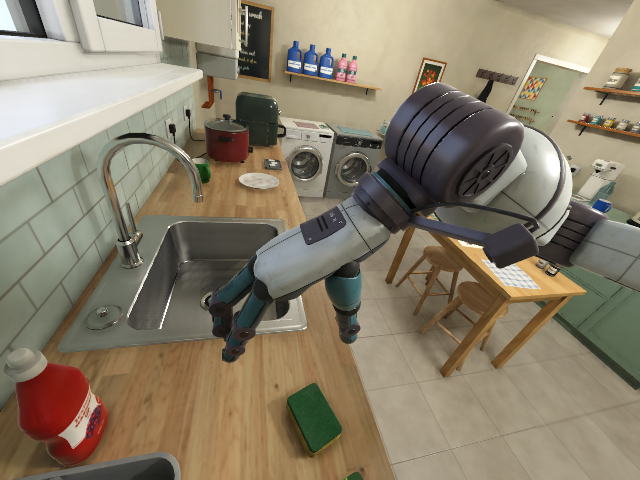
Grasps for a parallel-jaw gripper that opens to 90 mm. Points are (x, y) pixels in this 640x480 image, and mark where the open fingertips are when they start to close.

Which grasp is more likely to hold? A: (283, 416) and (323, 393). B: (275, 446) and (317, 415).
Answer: A

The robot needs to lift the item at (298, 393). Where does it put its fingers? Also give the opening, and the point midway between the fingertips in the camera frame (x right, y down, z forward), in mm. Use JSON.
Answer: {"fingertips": [[283, 418], [322, 391]], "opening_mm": 89, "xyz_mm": [-30, 312, 488]}

